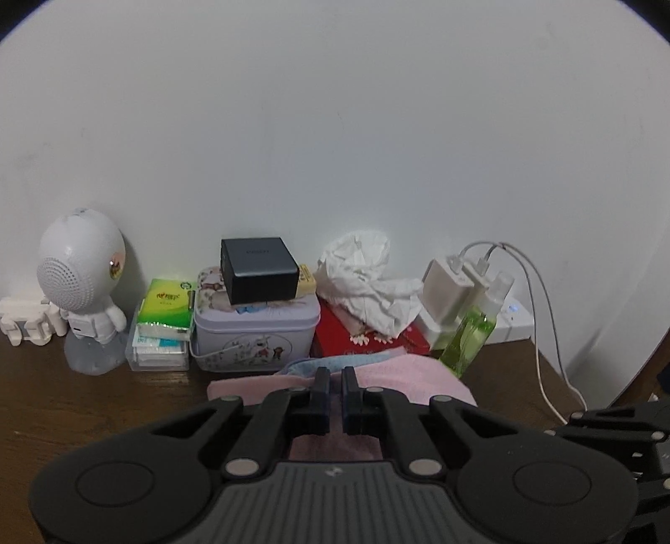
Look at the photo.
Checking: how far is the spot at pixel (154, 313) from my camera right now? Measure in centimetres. 23.1 cm
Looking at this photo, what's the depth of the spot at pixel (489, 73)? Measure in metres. 0.215 m
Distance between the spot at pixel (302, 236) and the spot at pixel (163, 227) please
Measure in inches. 5.1 in
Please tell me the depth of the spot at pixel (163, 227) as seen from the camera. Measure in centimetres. 23.7 cm
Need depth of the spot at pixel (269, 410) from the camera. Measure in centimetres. 9.1 cm
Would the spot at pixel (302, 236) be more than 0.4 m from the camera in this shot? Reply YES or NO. NO
